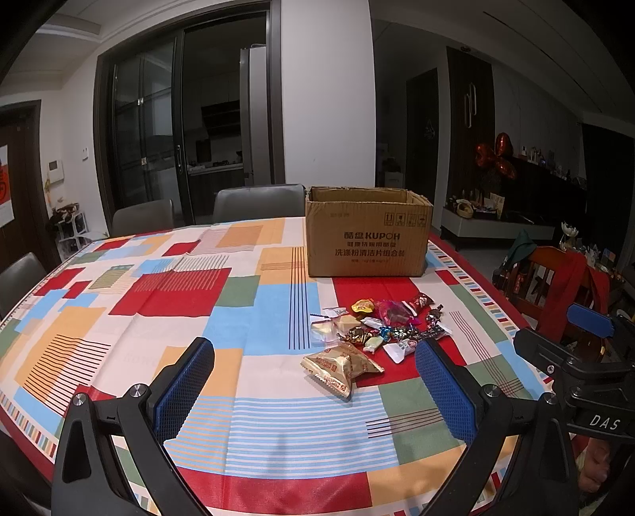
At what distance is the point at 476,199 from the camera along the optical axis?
2252 millimetres

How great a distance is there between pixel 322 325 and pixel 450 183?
8.707ft

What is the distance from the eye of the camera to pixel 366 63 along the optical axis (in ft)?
3.70

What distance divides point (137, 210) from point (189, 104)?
3172mm

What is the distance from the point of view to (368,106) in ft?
4.22

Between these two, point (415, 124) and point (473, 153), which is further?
point (415, 124)

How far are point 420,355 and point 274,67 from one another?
5.527ft

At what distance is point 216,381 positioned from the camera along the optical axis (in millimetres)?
265

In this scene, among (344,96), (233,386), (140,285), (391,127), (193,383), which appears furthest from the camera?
(391,127)

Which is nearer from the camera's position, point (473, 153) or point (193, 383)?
point (193, 383)

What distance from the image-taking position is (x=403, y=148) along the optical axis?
3343 millimetres

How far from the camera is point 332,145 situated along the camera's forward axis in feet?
4.63

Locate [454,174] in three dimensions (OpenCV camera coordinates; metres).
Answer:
(1.541, -1.046, 2.224)

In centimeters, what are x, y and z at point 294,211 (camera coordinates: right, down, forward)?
(-7.6, -21.6, 89.1)

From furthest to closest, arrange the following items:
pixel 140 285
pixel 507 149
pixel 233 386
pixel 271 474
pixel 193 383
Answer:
pixel 507 149 > pixel 140 285 > pixel 233 386 > pixel 271 474 > pixel 193 383

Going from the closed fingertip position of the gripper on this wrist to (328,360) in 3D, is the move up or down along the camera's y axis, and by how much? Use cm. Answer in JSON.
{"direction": "down", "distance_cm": 6.5}

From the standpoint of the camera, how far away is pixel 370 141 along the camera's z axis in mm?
1407

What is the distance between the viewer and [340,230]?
0.43 metres

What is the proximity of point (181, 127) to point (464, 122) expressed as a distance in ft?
8.84

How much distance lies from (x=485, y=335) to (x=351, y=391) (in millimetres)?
245

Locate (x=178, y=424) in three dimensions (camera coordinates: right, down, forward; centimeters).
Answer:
(-4.9, 5.6, 6.5)

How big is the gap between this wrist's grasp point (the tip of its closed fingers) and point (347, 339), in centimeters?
20.0

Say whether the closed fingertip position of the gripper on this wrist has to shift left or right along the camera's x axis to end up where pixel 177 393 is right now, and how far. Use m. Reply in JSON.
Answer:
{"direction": "left", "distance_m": 0.049}

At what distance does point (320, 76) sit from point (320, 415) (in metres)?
1.66

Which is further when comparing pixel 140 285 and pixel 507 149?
pixel 507 149

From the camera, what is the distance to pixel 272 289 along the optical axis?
449 millimetres

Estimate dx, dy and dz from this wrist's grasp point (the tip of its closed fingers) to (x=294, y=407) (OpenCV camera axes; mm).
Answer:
(-22, 117, 108)
